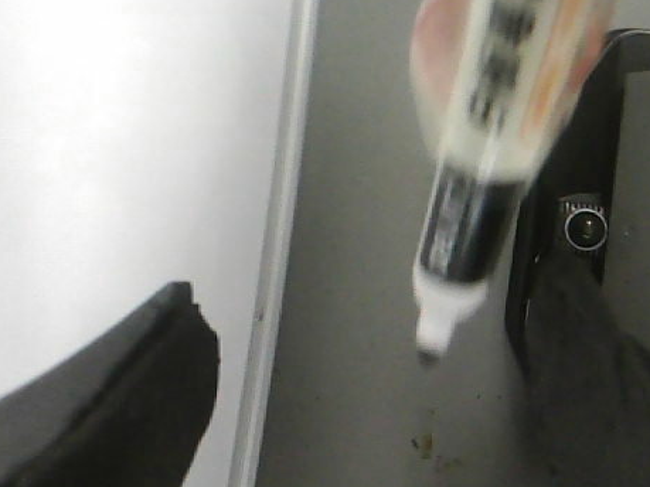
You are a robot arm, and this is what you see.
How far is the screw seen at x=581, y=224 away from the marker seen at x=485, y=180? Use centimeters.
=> 79.3 cm.
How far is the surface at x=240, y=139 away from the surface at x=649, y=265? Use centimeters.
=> 52.3 cm.
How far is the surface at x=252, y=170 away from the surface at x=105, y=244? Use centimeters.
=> 8.6 cm.
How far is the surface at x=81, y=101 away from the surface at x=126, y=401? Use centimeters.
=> 22.8 cm.
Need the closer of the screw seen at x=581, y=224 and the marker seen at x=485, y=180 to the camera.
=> The marker.
